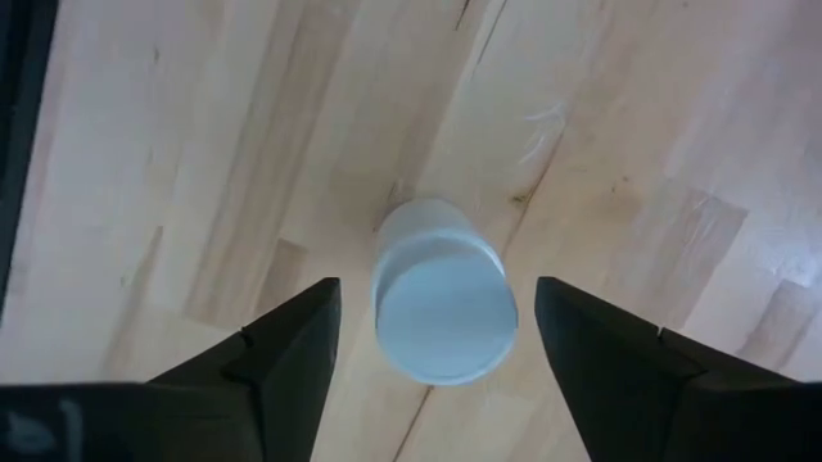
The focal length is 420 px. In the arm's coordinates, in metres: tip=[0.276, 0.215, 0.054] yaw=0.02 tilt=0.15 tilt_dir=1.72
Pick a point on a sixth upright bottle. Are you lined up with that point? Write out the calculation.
Sixth upright bottle: at (443, 308)
Where the gripper would land: (449, 299)
Gap right in the image ≈ -0.002 m
Gap up in the image ≈ 0.000 m
Image right, in the arm's axes = (cos(yaw), sin(yaw)) = (cos(0.02), sin(0.02)) = (1.000, 0.020)
Image up, in the arm's axes = (-sin(yaw), cos(yaw)) = (-0.020, 1.000)
Move = gap right × image right + gap up × image up = -0.002 × (1.000, 0.020) + 0.000 × (-0.020, 1.000) = (-0.002, 0.000) m
Target = tip + move = (0.276, 0.215) + (-0.002, 0.000) = (0.274, 0.215) m
Distance to move = √((-0.002)² + 0.000²) = 0.002 m
Lined up (within 0.02 m)? 0.002 < 0.02, so yes
